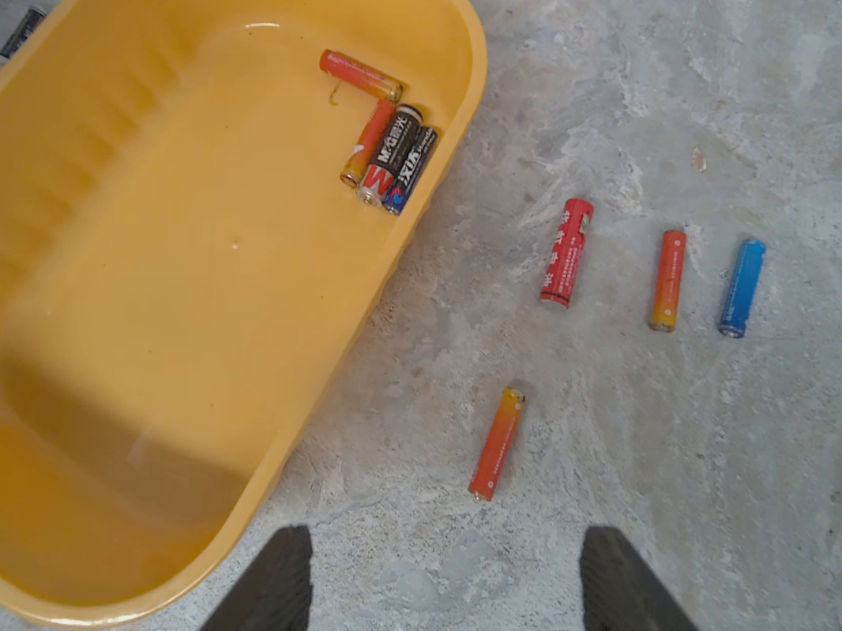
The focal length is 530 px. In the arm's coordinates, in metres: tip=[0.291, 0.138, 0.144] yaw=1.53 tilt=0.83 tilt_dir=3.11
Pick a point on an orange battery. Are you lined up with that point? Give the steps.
Orange battery: at (497, 442)
Spot straight below the gripper: (448, 502)
Offset right in the picture ~ 0.020 m
Offset up in the picture ~ 0.022 m
Picture right, in the arm's axes = (cos(yaw), sin(yaw)) = (cos(1.53), sin(1.53)) = (0.041, 0.999)
Picture up, in the arm's axes = (-sin(yaw), cos(yaw)) = (-0.999, 0.041)
Move = offset right * picture right + offset up * picture up = 0.020 * (0.041, 0.999) + 0.022 * (-0.999, 0.041) = (-0.021, 0.021) m
Goal = tip + move = (0.291, 0.138) + (-0.021, 0.021) = (0.270, 0.159) m
Length of the move = sqrt((-0.021)**2 + 0.021**2) = 0.030 m
Lined up (within 0.02 m)? 0.030 >= 0.02, so no
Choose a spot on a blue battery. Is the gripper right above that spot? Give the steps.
Blue battery: at (740, 287)
Spot straight below the gripper: (448, 502)
Offset right in the picture ~ 0.132 m
Offset up in the picture ~ 0.085 m
Picture right, in the arm's axes = (cos(yaw), sin(yaw)) = (cos(1.53), sin(1.53)) = (0.041, 0.999)
Picture up, in the arm's axes = (-sin(yaw), cos(yaw)) = (-0.999, 0.041)
Move = offset right * picture right + offset up * picture up = 0.132 * (0.041, 0.999) + 0.085 * (-0.999, 0.041) = (-0.080, 0.135) m
Goal = tip + move = (0.291, 0.138) + (-0.080, 0.135) = (0.211, 0.273) m
Length of the move = sqrt((-0.080)**2 + 0.135**2) = 0.157 m
Lined up (within 0.02 m)? 0.157 >= 0.02, so no
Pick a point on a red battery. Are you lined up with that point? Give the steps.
Red battery: at (565, 251)
Spot straight below the gripper: (448, 502)
Offset right in the picture ~ 0.053 m
Offset up in the picture ~ 0.098 m
Picture right, in the arm's axes = (cos(yaw), sin(yaw)) = (cos(1.53), sin(1.53)) = (0.041, 0.999)
Picture up, in the arm's axes = (-sin(yaw), cos(yaw)) = (-0.999, 0.041)
Move = offset right * picture right + offset up * picture up = 0.053 * (0.041, 0.999) + 0.098 * (-0.999, 0.041) = (-0.096, 0.057) m
Goal = tip + move = (0.291, 0.138) + (-0.096, 0.057) = (0.195, 0.195) m
Length of the move = sqrt((-0.096)**2 + 0.057**2) = 0.112 m
Lined up (within 0.02 m)? 0.112 >= 0.02, so no
